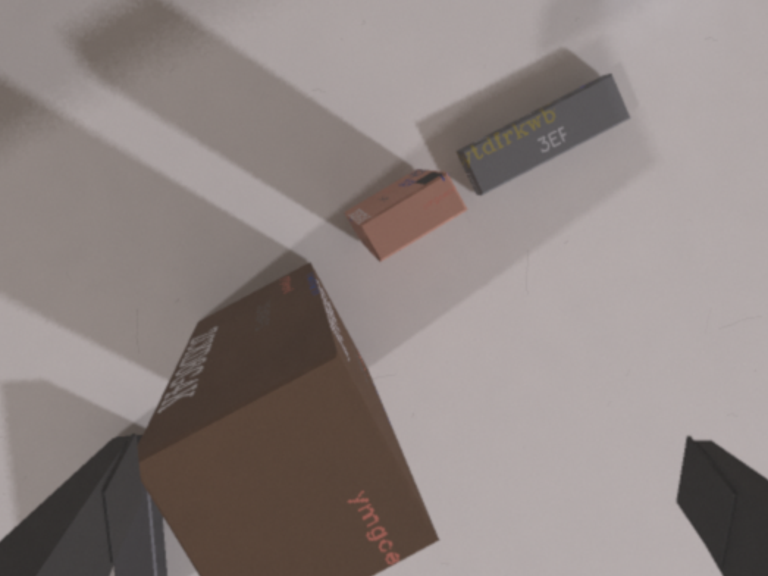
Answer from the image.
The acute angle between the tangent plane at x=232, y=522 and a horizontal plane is 0°.
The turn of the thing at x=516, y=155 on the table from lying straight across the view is 26°.
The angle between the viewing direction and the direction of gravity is 13°.
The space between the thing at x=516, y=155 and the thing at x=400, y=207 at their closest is 15 millimetres.
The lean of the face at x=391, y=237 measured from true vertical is 90°.
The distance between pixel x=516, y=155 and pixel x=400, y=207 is 67 millimetres.
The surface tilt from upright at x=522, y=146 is 90°.
